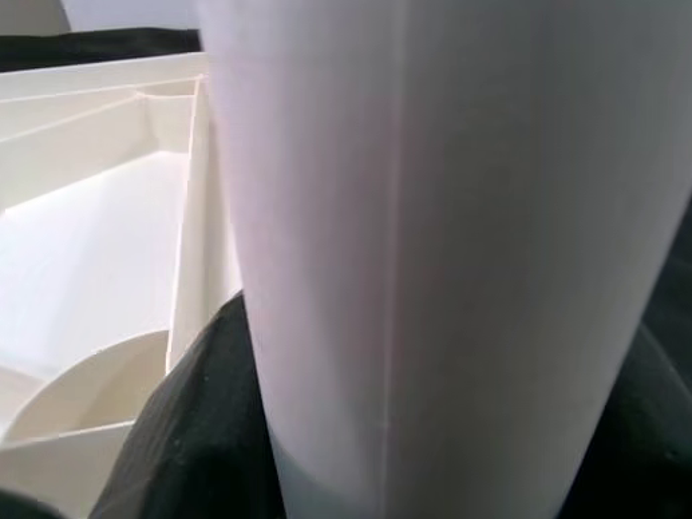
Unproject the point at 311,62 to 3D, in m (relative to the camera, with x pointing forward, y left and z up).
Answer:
(0.046, 0.003, 0.017)

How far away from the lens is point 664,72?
0.142 ft

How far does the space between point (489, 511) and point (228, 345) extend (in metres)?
0.035

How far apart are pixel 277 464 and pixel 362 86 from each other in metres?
0.043

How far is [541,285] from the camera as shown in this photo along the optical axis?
5.3 cm

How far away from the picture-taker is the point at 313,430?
0.184ft

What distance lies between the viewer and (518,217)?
4.8cm

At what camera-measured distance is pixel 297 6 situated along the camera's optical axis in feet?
0.146

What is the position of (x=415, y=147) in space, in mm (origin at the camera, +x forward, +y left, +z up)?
(47, -6, 10)

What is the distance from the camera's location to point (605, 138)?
4.5 centimetres

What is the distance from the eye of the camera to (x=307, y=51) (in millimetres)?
46

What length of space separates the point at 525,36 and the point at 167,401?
0.053m

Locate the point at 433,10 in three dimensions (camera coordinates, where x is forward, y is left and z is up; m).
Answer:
(0.040, -0.007, 0.019)

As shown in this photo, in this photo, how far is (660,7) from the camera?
0.040 meters

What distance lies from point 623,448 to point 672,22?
0.041m

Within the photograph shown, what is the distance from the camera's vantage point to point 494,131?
4.4cm

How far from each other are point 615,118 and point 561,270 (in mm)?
15
